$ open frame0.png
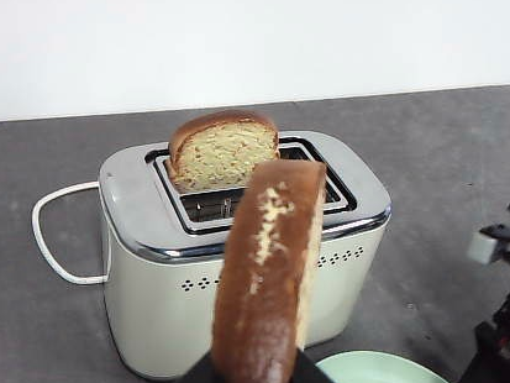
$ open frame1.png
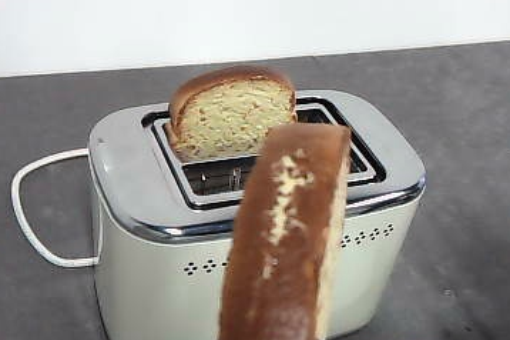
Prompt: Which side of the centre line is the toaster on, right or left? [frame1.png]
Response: left

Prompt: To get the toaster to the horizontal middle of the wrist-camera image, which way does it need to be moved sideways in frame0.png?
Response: right

